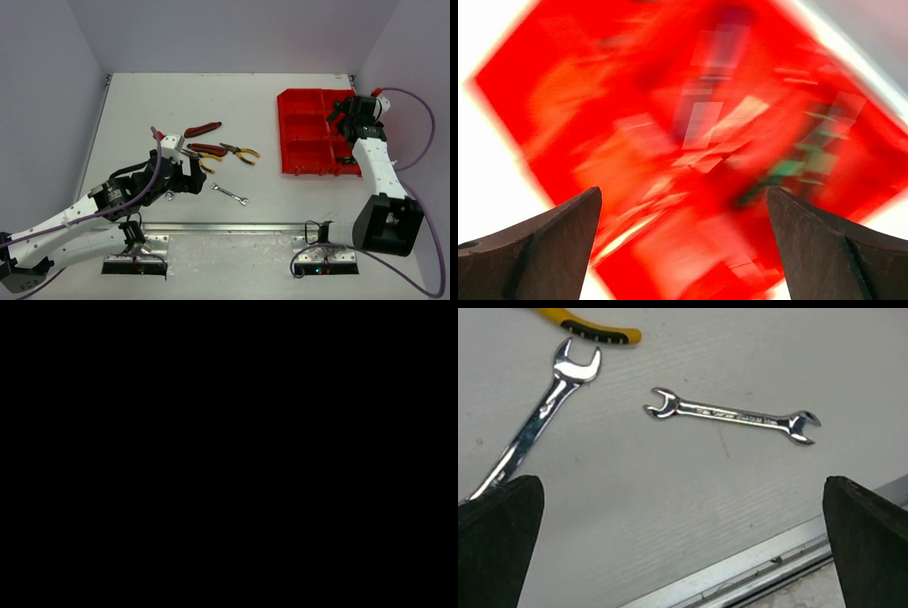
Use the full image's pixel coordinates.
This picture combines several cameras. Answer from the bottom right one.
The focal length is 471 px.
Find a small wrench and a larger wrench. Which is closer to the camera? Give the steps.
Small wrench: pixel (733, 415), depth ≈ 38.0 cm
Larger wrench: pixel (541, 416), depth ≈ 33.6 cm
Comparison: 33.6 < 38.0
Answer: larger wrench
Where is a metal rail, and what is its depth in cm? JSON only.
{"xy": [709, 578], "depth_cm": 36.0}
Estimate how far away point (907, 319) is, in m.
0.443
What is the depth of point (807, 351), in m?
0.407
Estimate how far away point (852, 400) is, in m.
0.415
